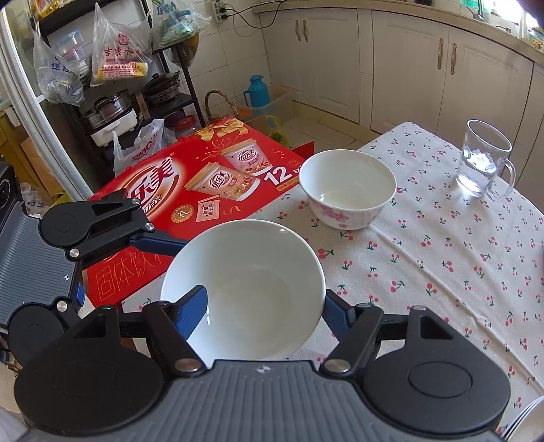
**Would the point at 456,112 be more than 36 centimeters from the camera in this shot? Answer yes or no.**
yes

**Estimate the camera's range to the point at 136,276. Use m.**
Approximately 0.327 meters.

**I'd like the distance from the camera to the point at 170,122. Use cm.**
It's 128.3 centimeters away.

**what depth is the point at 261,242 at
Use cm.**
About 17.2 centimeters.

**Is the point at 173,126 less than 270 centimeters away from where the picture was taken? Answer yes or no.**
yes

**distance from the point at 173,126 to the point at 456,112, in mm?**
About 1405 millimeters apart.

